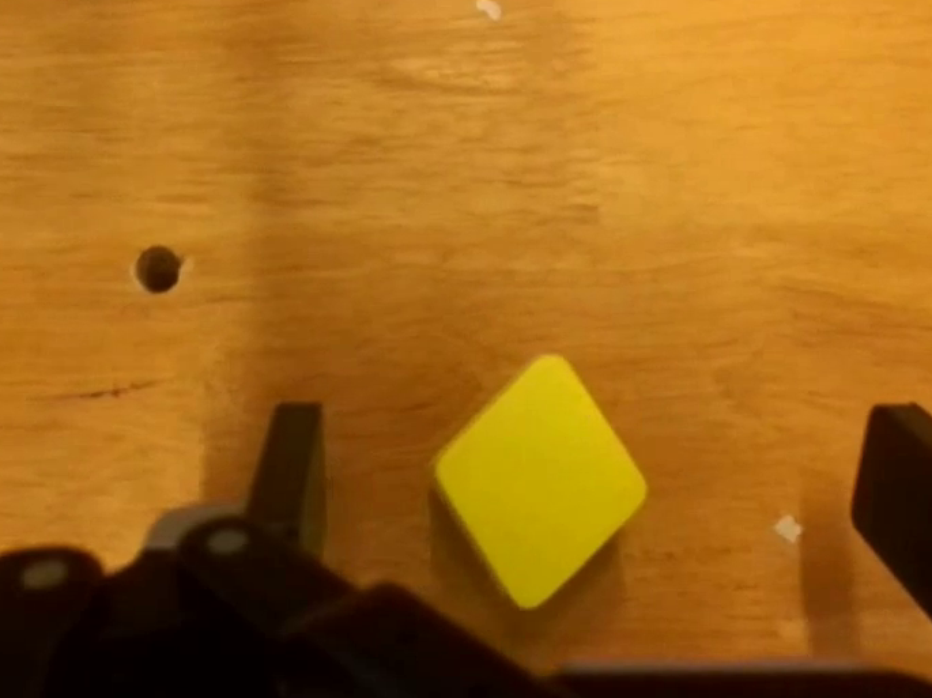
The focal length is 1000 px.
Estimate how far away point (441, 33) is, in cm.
20.8
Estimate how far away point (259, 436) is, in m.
0.20
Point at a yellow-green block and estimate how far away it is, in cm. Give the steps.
Pixel: (540, 480)
Edges: (478, 414), (600, 546)
Size in the image = √((600 − 478)² + (546 − 414)²) = 180 px
Real size ≈ 3.2 cm
Distance = focal length × real size ÷ size in the image = 1000 × 3.2 ÷ 180 = 17.8 cm
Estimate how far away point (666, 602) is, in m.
0.19
